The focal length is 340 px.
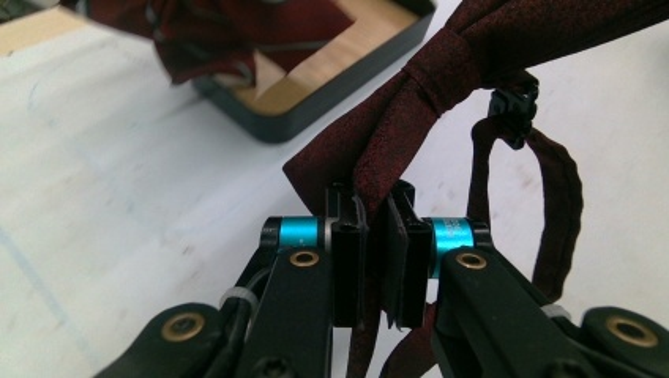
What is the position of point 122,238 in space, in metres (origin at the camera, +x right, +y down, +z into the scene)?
(-0.115, 0.027, 0.184)

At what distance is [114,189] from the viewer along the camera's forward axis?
0.649ft

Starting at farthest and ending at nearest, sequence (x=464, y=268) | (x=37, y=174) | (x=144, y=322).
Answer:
(x=37, y=174) > (x=144, y=322) > (x=464, y=268)

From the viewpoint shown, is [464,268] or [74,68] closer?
[464,268]

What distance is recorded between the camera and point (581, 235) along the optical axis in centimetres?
22.0

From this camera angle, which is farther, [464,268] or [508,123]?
[508,123]

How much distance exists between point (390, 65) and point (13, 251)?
0.273 meters

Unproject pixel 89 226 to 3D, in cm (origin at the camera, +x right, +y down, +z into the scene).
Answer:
(-13.4, 2.0, 18.5)

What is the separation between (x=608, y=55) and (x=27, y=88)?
48.6cm

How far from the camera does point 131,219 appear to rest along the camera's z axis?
0.190 metres

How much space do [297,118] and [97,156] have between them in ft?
0.409

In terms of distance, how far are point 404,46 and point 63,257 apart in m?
0.272

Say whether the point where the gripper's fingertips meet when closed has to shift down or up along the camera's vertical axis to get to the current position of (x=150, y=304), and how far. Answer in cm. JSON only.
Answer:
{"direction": "down", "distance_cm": 5.0}

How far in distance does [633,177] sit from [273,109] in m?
0.267

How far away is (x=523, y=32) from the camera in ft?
0.267

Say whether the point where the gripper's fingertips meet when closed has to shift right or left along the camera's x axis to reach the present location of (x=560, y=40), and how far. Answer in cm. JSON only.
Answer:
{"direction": "right", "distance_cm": 4.4}

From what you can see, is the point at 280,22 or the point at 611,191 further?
the point at 611,191

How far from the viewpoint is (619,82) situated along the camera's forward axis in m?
0.310

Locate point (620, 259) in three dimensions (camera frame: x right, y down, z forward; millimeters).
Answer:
(180, 44, 214)

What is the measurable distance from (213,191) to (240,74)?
3.26 inches

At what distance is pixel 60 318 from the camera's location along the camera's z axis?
0.527ft

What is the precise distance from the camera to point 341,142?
0.097 meters

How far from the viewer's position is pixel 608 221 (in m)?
0.228

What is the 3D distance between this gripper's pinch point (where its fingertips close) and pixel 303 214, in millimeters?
95

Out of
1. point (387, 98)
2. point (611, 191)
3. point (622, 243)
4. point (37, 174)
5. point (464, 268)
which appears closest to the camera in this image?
point (464, 268)

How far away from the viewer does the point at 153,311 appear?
167mm

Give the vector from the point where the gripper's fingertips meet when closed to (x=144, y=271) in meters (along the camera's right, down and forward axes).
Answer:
(-0.108, 0.036, 0.063)
